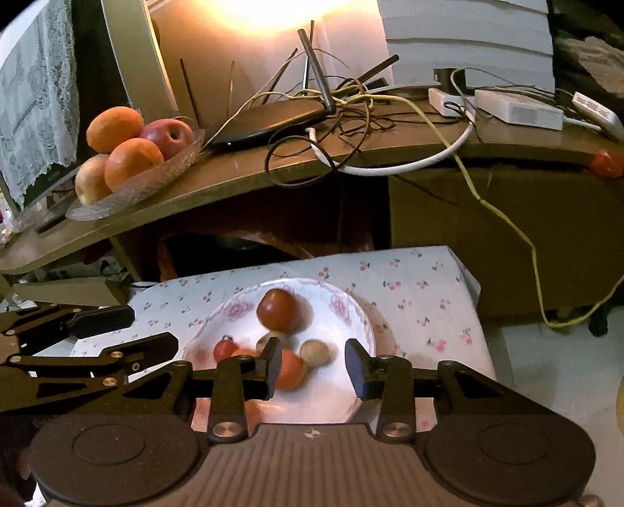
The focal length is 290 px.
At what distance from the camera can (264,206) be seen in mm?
412

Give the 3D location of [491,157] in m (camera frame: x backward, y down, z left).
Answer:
(-0.258, -0.129, -0.196)

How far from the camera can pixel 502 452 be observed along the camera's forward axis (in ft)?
0.134

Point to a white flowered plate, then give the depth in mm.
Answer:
[351,312], 257 mm

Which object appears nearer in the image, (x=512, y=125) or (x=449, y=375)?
(x=449, y=375)

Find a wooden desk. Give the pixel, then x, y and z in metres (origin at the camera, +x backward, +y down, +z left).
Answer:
(249,164), at (-0.320, -0.130, 0.077)

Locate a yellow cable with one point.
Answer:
(504, 216)

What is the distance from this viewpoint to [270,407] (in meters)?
0.232

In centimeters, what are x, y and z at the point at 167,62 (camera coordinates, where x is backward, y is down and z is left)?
(-39.2, -40.8, 28.3)

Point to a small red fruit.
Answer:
(224,350)

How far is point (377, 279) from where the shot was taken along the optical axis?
1.030 feet

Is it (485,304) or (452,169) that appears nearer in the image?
(452,169)

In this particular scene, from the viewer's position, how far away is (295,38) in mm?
475

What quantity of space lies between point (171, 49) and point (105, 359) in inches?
23.10

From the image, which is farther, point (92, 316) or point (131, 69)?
point (131, 69)

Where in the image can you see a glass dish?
[129,194]

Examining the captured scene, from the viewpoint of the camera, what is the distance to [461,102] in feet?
1.032

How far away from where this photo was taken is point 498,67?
0.393 m

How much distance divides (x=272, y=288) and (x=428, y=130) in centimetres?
26.1

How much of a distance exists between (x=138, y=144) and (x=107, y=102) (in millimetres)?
314

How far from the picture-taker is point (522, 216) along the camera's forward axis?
0.272m

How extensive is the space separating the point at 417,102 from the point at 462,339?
0.446 meters
